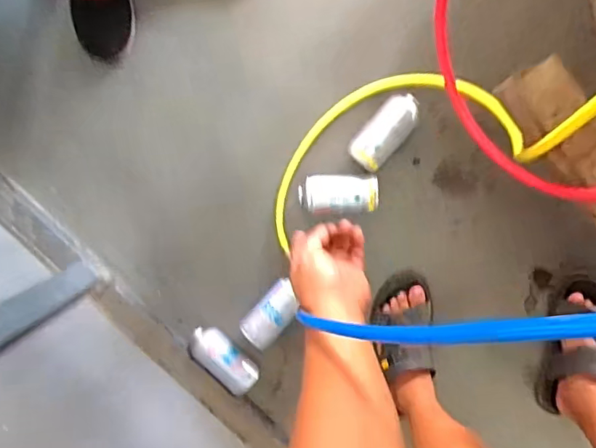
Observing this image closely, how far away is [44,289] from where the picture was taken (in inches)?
31.44

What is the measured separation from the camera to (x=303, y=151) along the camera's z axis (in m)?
0.958

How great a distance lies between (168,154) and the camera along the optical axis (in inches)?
38.98

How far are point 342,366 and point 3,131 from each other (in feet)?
2.697

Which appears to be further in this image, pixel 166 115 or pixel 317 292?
pixel 166 115

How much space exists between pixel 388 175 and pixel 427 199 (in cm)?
8.5

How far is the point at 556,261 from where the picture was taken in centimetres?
99.7

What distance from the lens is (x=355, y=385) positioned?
1.390 ft

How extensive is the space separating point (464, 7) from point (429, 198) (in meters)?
0.339

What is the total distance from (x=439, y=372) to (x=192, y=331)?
462 millimetres

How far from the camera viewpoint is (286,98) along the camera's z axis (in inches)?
39.00

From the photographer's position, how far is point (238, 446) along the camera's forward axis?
3.152ft

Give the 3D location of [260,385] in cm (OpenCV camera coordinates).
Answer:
(-7.0, 30.2, 100.2)

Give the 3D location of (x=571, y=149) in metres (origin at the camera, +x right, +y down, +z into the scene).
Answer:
(0.256, -0.070, 0.499)

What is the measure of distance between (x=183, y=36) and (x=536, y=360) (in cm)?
89.0

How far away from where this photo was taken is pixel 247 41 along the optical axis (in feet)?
3.157

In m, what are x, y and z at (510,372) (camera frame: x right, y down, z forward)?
(0.402, 0.280, 1.009)

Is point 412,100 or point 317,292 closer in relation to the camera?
point 317,292

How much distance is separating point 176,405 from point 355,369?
0.570 m

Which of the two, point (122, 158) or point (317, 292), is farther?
point (122, 158)

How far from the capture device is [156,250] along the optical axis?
100.9 cm
